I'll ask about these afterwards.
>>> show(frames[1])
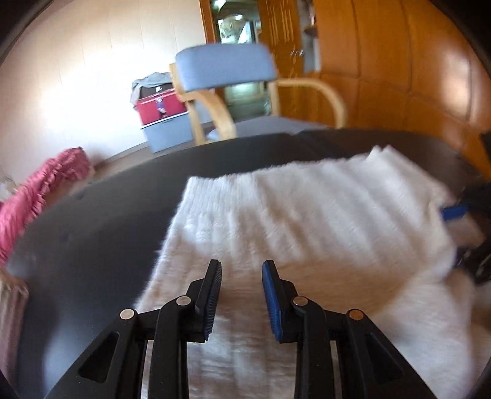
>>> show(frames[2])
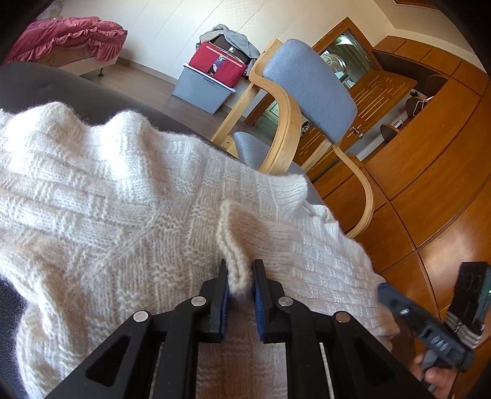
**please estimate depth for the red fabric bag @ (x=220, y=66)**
1361 mm

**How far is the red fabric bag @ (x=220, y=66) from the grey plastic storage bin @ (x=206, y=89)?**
282 mm

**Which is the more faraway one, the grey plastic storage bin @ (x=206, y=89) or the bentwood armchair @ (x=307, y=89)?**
The grey plastic storage bin

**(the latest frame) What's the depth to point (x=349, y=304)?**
185 mm

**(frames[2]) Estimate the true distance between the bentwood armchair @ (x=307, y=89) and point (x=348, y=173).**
1051 mm

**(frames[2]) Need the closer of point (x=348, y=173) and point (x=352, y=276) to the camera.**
Point (x=352, y=276)

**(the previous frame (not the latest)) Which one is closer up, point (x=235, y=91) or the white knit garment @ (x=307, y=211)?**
The white knit garment @ (x=307, y=211)

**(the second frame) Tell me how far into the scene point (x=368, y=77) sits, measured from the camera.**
1705 mm

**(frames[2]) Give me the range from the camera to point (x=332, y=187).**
1447 mm

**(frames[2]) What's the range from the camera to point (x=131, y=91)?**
1178 mm

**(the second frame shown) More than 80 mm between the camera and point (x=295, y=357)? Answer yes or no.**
No

